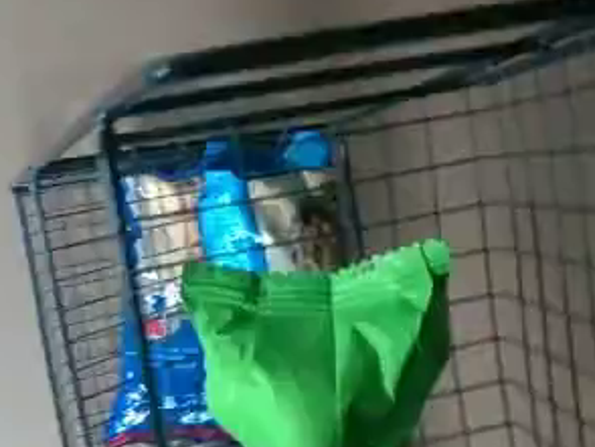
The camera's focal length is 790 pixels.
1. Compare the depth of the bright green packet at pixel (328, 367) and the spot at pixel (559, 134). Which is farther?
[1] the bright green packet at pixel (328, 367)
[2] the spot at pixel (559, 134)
2
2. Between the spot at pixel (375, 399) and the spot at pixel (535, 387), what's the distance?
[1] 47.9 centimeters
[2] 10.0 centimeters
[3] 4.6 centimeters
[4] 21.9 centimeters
1
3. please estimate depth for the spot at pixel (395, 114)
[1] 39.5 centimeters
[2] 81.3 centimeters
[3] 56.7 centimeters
3
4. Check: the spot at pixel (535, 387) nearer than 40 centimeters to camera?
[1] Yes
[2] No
2
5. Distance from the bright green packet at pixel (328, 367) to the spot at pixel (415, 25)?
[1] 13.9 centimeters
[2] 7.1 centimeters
1
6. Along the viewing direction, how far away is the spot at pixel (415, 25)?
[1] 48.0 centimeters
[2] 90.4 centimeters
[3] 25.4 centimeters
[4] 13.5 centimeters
3
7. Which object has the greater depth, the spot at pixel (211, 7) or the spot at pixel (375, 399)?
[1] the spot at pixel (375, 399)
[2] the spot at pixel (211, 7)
2
